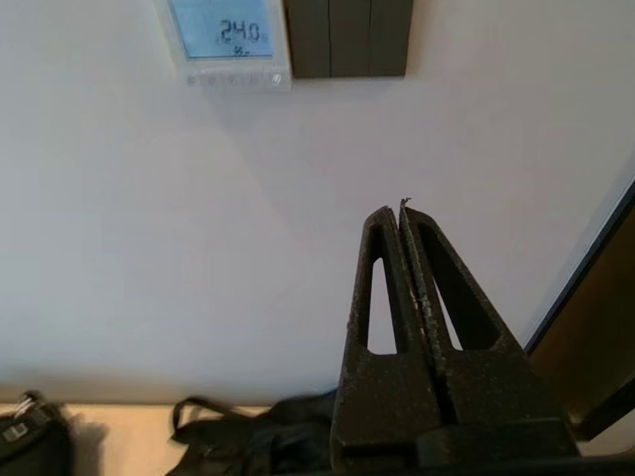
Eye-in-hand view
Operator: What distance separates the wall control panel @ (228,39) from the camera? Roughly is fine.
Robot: 30 centimetres
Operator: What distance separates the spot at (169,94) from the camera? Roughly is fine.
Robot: 36 centimetres
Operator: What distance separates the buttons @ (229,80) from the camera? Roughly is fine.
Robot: 33 centimetres
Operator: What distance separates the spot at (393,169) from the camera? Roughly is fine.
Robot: 41 centimetres
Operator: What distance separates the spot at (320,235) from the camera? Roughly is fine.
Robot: 48 centimetres
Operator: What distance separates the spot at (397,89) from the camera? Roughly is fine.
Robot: 35 centimetres
